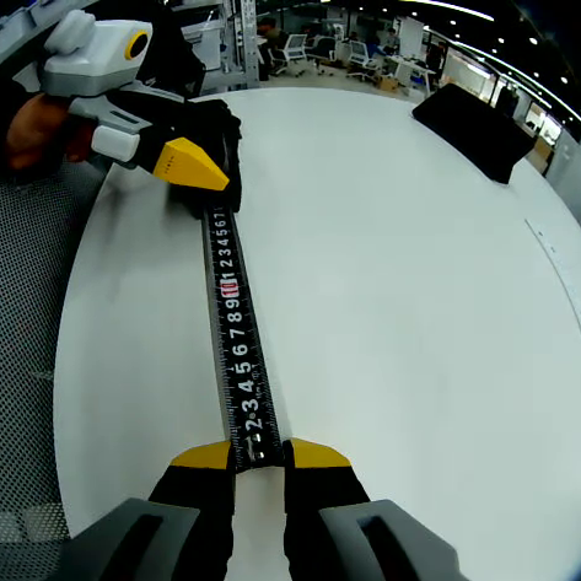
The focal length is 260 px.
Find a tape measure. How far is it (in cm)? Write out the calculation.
Pixel: (242, 380)
Edges: (214, 342), (256, 333)
Apparent size = sqrt((256 - 214)**2 + (342 - 333)**2) = 43 px
Real size ~ 2.1 cm
Distance = focal length * real size / apparent size = 260 * 2.1 / 43 = 12.7 cm
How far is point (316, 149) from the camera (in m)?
0.248
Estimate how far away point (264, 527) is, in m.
0.105
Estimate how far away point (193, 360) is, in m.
0.150
